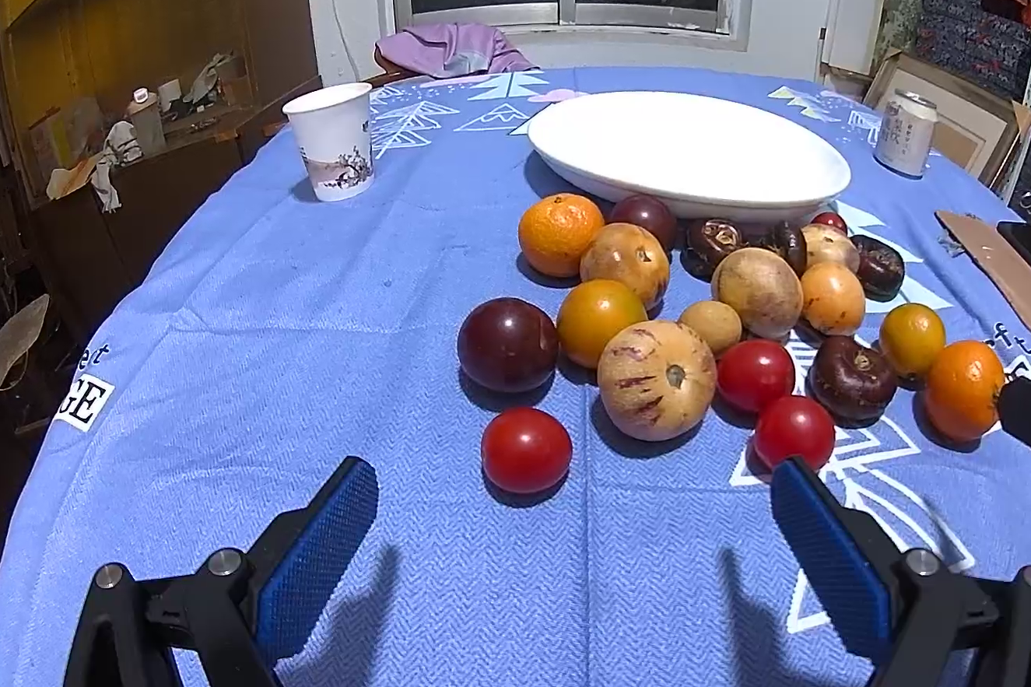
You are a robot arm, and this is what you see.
Do you think the small red tomato located at x=526, y=446 is narrow enough for the gripper fingers if they open to 0.07 metres? Return JSON.
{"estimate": true}

To head to the small red tomato located at x=526, y=446, should the orange located at x=561, y=228 move down or up in the image? Return JSON.
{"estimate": "down"}

Versus the white plate located at x=712, y=158, is the paper cup located at x=327, y=119 further right or further left in the image? Return JSON.
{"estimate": "left"}

In comparison with the white plate located at x=712, y=158, is the small red tomato located at x=526, y=446 positioned left or right in the photo? Return JSON.
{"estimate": "left"}

For a robot that picked up the orange located at x=561, y=228, which way would it carry it to reach the paper cup located at x=327, y=119, left or right in the frame? Return JSON.
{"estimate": "left"}

To bring the paper cup located at x=327, y=119 over to the orange located at x=561, y=228, does the robot need to move it down or up in the image? Return JSON.
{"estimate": "down"}

is the white plate located at x=712, y=158 down or up from the small red tomato located at x=526, y=446 in the frame
Return JSON.
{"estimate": "up"}

Moving the white plate located at x=712, y=158 so it sits at the orange located at x=561, y=228: farther from the camera, or closer to the camera? Return JSON.
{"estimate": "closer"}

